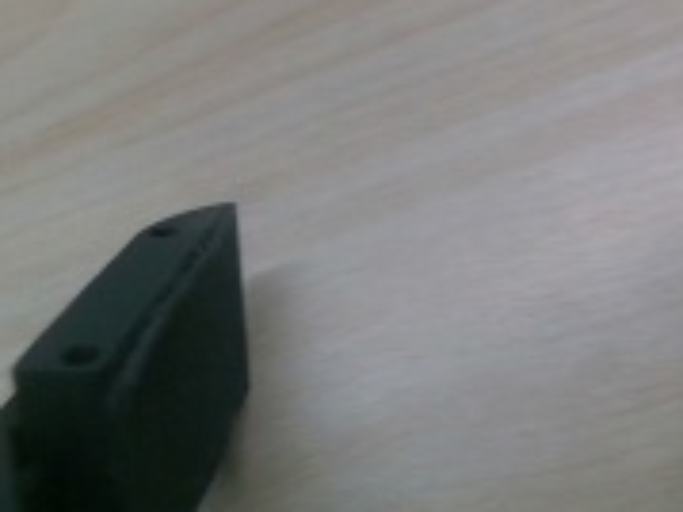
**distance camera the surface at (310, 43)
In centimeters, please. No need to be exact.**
Somewhere near 12 cm.

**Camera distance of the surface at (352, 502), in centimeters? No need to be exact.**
It's roughly 10 cm from the lens.

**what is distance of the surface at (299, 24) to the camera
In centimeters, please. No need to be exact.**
Somewhere near 13 cm.

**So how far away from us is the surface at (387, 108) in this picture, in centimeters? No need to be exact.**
It's 12 cm away.

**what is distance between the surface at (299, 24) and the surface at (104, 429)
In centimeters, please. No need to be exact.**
Close to 8 cm.

